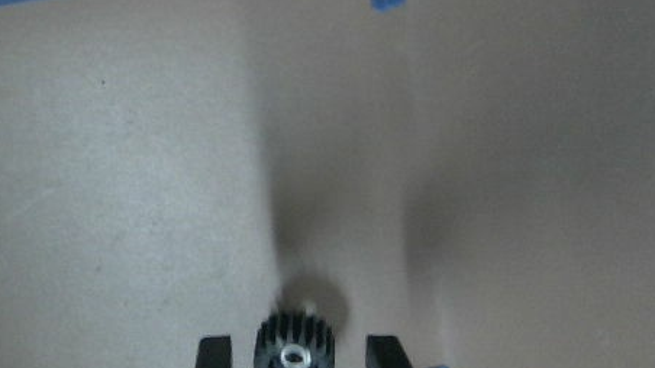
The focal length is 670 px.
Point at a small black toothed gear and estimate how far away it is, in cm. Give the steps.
Position in the image: (294, 345)
Opposite edges: (255, 348), (334, 359)
Size in pixels = sqrt((334 - 255)**2 + (359 - 348)**2) = 80 px
Physical size ~ 2.2 cm
Depth = focal length * physical size / size in pixels = 670 * 2.2 / 80 = 18.4 cm
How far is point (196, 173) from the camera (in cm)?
18.9
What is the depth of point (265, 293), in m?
0.193
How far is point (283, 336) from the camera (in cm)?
18.5
